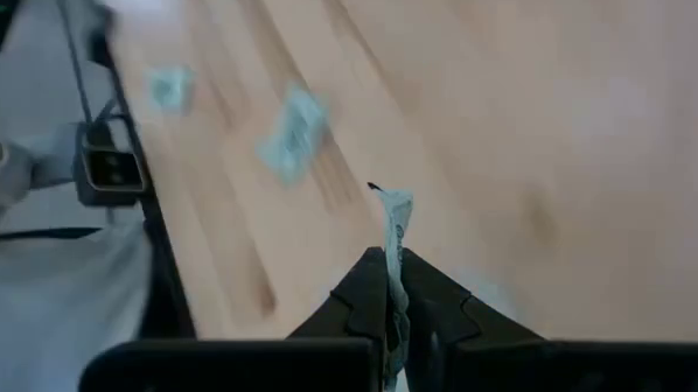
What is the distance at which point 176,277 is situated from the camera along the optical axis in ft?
1.049

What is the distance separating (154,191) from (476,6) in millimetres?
300

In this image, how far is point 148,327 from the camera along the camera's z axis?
0.338 meters

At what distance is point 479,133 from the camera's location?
0.185 meters

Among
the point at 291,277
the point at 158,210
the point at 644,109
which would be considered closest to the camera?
the point at 644,109

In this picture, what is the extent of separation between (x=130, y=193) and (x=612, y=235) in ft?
1.130

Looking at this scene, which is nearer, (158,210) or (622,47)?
(622,47)

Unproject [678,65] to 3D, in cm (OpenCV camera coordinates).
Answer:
(12.6, -5.0, 14.4)

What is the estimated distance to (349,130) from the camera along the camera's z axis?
0.227 meters

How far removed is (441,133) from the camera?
7.69 inches

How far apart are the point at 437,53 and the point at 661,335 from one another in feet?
0.517

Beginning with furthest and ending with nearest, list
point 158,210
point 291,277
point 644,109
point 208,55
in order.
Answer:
1. point 158,210
2. point 208,55
3. point 291,277
4. point 644,109

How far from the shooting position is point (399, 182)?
0.208 metres

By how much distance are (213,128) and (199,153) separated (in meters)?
0.025

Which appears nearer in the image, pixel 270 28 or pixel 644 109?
pixel 644 109

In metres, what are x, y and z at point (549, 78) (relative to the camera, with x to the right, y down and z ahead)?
(0.089, -0.052, 0.168)

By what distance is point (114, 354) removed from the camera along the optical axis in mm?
35

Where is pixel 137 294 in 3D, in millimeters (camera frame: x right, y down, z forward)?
(-197, 92, 350)

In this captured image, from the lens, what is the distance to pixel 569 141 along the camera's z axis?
0.163 meters

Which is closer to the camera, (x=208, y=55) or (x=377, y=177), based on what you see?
(x=377, y=177)

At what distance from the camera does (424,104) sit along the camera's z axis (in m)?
0.201

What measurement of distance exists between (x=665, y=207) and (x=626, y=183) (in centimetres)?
1.5

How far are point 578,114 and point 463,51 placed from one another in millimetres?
62
